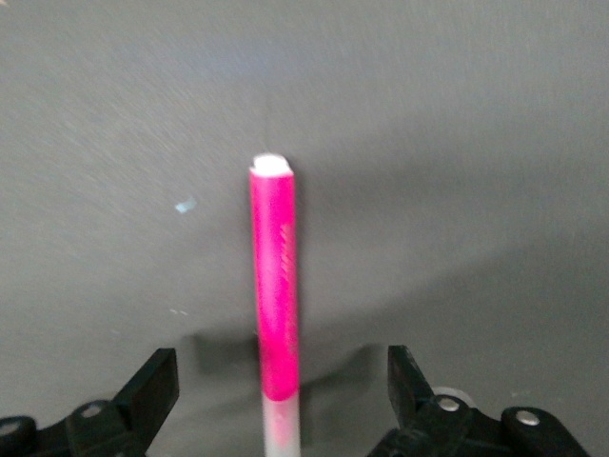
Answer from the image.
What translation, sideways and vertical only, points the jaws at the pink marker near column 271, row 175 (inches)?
left by 0.1 and up by 3.4
